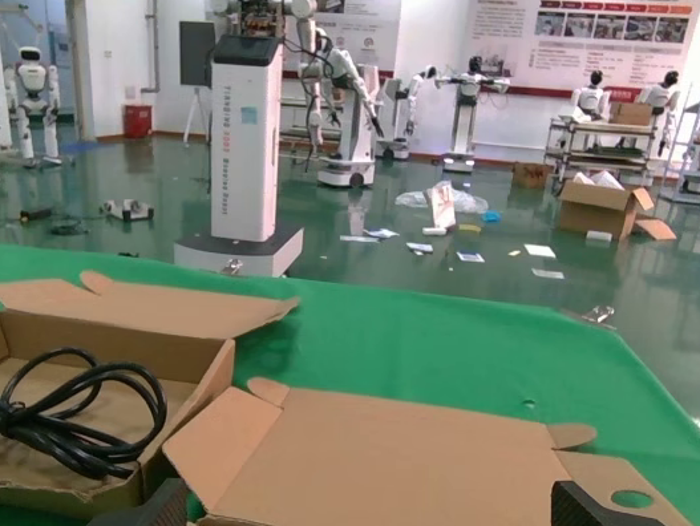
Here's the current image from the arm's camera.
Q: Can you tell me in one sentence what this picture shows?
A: It shows open cardboard packaging and a black cable on a covered table, with several robots standing in a large room behind it.
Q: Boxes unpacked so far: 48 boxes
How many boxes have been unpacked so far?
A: So far, 48 boxes have been unpacked.
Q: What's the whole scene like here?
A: This looks like a robotics workshop or lab with a shiny green floor and several mostly white robots standing around. Papers, plastic and a cardboard box are scattered on the floor, and large posters hang on the back wall. In the foreground, opened cardboard boxes lie on a green surface.
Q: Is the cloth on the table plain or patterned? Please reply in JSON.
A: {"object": "table cloth", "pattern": "plain"}
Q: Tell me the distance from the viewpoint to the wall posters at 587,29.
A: 6.25 m.
